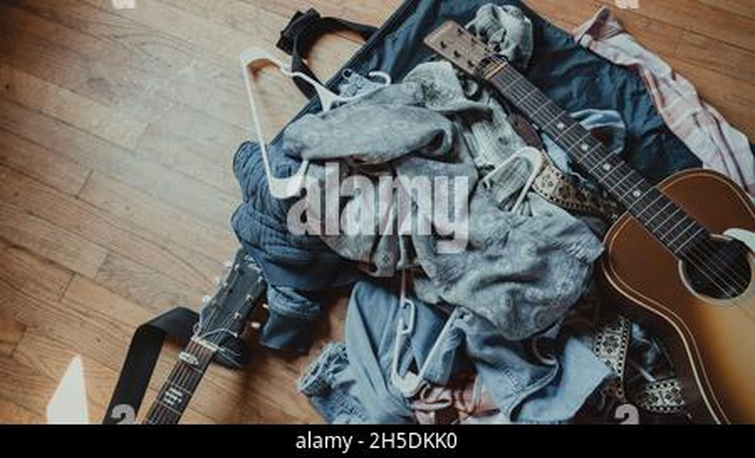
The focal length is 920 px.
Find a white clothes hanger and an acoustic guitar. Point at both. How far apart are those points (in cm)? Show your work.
White clothes hanger: at (326, 103), depth: about 188.6 cm
Acoustic guitar: at (212, 338), depth: about 177.4 cm
Difference across the image: about 51.7 cm
Depth difference = 188.6 - 177.4 = 11.2 cm
Straight-line distance = sqrt(difference across the image^2 + depth difference^2) = sqrt(51.7^2 + 11.2^2) = 52.9 cm
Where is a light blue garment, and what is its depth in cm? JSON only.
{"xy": [457, 349], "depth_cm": 173.4}
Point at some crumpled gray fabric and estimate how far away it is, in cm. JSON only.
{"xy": [435, 146], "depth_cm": 174.8}
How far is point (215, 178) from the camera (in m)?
1.98
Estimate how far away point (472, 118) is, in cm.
184.0
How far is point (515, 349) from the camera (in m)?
1.70
